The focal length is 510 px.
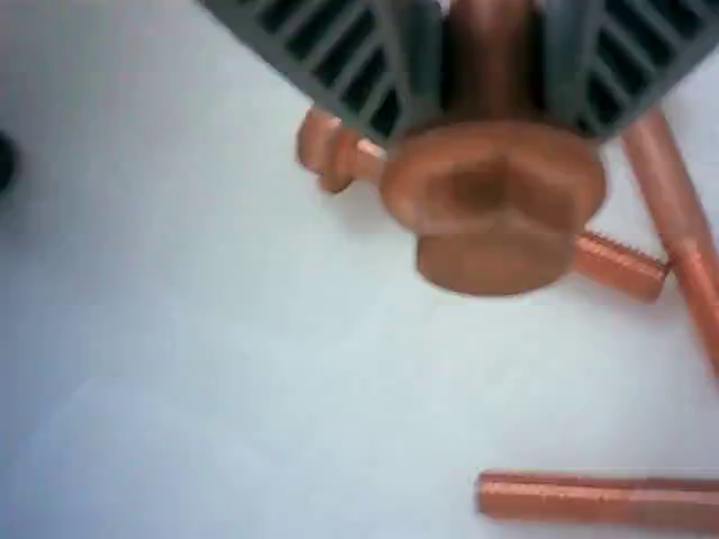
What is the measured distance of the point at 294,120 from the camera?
7.63 inches

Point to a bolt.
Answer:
[489, 207]

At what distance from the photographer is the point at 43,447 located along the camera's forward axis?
239mm

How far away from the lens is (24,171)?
198 mm
